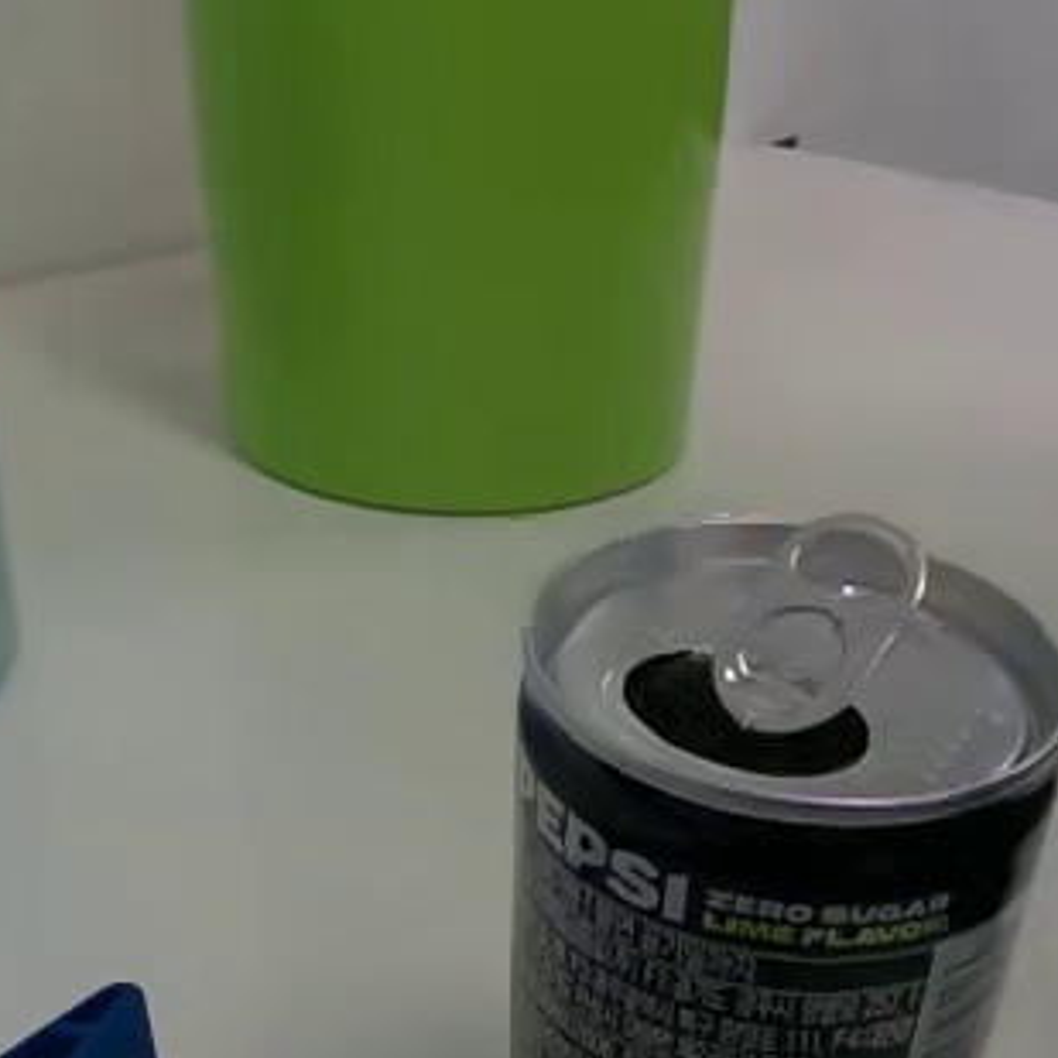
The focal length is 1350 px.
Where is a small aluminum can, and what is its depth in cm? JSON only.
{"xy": [761, 1042], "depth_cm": 11.9}
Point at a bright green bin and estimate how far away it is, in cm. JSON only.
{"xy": [450, 11], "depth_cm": 32.2}
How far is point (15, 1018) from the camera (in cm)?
21.4
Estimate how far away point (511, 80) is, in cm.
33.2
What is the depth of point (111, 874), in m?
0.246
